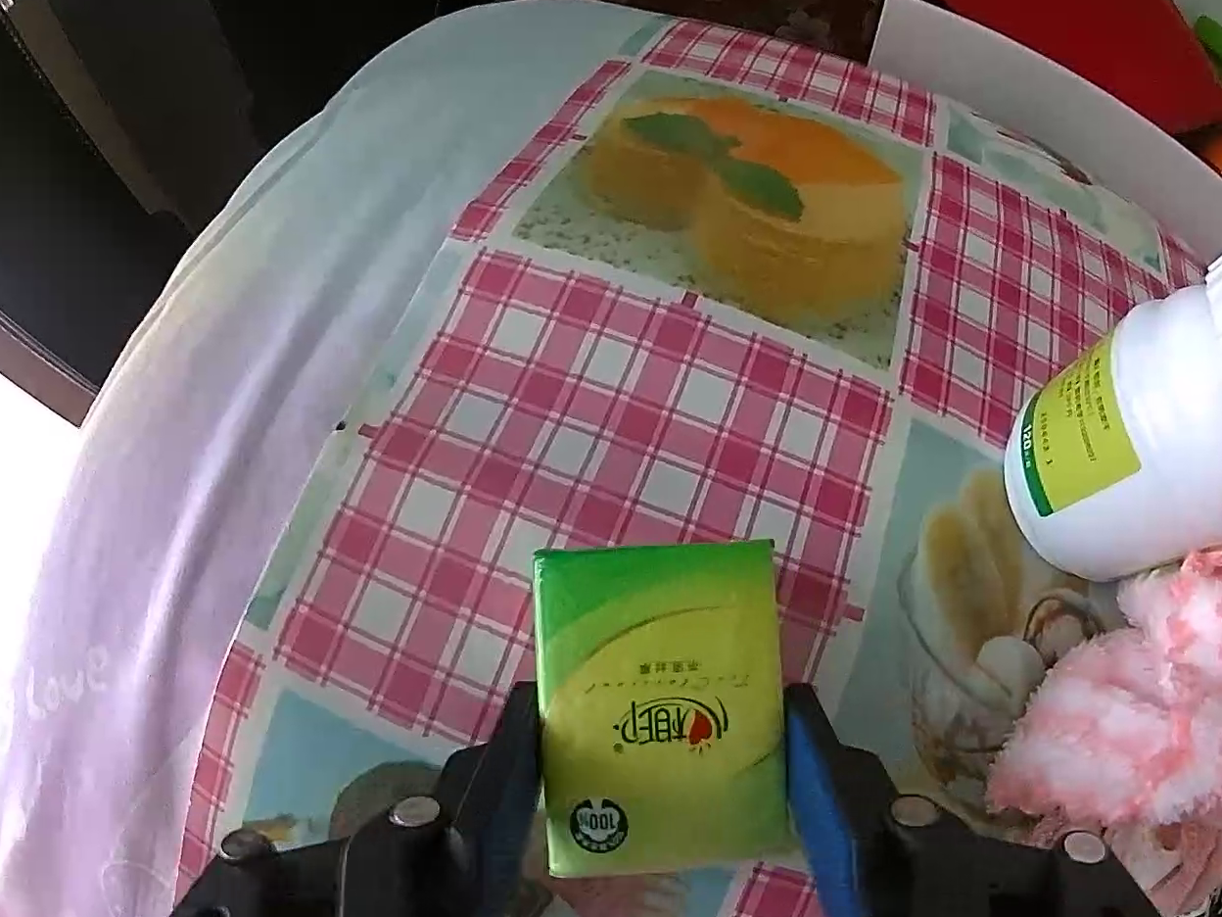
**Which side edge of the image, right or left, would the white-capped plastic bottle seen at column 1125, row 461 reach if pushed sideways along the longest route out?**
left

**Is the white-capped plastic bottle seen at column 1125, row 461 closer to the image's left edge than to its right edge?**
no

